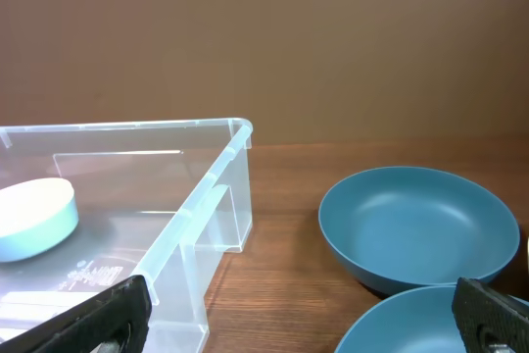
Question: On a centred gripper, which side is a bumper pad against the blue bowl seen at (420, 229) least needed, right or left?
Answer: Left

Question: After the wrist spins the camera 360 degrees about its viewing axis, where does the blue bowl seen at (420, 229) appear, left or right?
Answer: Right

